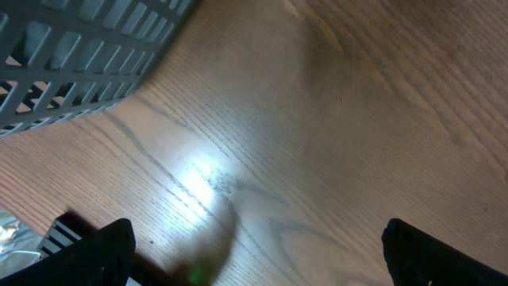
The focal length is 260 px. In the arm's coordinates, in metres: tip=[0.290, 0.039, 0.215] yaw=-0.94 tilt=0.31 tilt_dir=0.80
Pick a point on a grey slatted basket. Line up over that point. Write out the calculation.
Grey slatted basket: at (83, 47)
Where the gripper would land: (265, 143)
Offset right in the image ≈ -0.116 m
Offset up in the image ≈ 0.084 m
Image right, in the arm's axes = (cos(yaw), sin(yaw)) = (cos(-0.94), sin(-0.94)) = (0.590, -0.808)
Image up, in the arm's axes = (-sin(yaw), cos(yaw)) = (0.808, 0.590)
Move = offset right × image right + offset up × image up = -0.116 × (0.590, -0.808) + 0.084 × (0.808, 0.590) = (-0.001, 0.143) m
New position = tip + move = (0.290, 0.039) + (-0.001, 0.143) = (0.289, 0.182) m
Distance to move = √((-0.001)² + 0.143²) = 0.143 m
Lined up before the move (within 0.02 m)? 0.143 ≥ 0.02, so no
